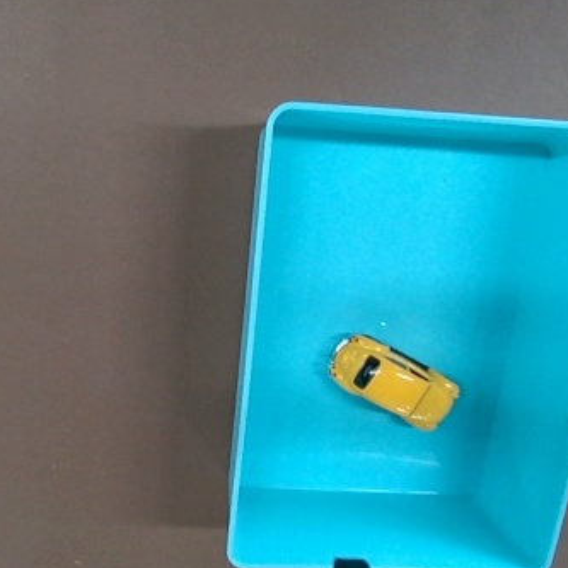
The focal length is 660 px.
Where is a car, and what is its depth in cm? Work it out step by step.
Pixel: (393, 382)
Edge pixels: (335, 351), (449, 412)
Span in pixels = √((449 - 335)² + (412 - 351)²) = 129 px
Real span ≈ 10.1 cm
Distance = focal length × real span / span in pixels = 660 × 10.1 / 129 = 51.7 cm
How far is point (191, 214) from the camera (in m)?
0.501
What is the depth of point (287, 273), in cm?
51.7
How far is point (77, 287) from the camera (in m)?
0.514
